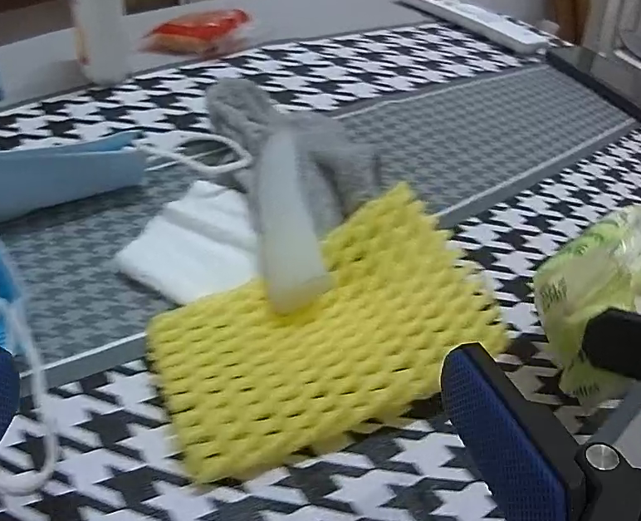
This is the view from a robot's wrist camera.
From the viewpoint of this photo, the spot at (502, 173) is 28.4 cm away.
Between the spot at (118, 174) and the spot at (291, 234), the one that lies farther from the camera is the spot at (118, 174).
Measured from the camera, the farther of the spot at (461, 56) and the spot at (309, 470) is the spot at (461, 56).
